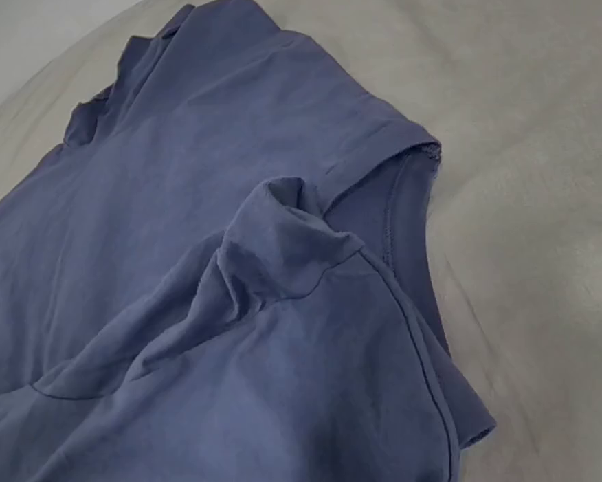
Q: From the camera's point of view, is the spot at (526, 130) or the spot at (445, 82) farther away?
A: the spot at (445, 82)
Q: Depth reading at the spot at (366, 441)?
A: approx. 11.3 centimeters
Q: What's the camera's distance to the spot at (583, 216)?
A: approx. 13.1 centimeters
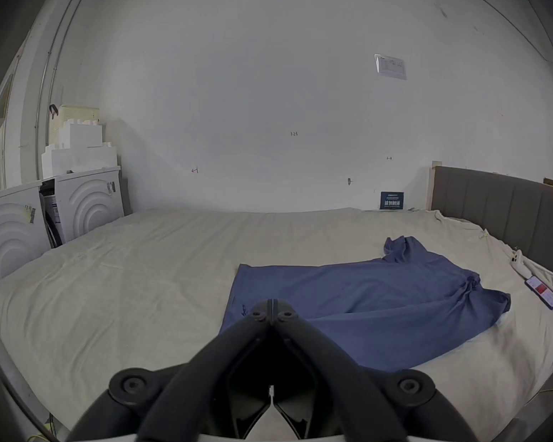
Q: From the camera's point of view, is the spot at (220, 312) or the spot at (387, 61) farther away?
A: the spot at (387, 61)
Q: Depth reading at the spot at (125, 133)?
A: approx. 117.3 centimeters
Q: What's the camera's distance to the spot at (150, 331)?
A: approx. 30.5 centimeters
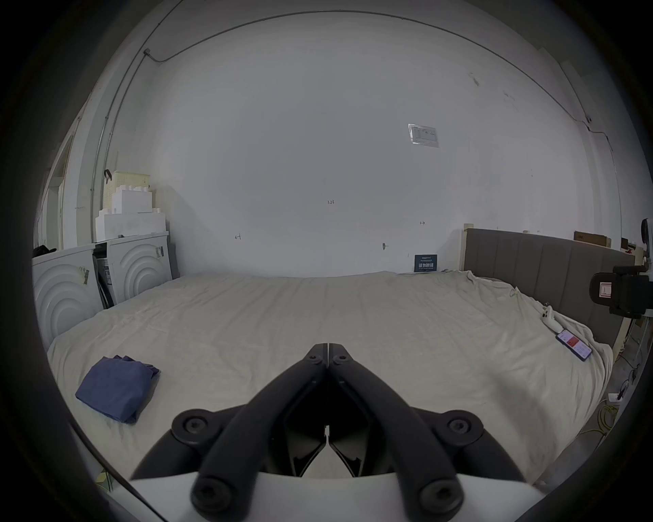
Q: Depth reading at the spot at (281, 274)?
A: approx. 127.3 centimeters
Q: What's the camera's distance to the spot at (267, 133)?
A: approx. 109.5 centimeters
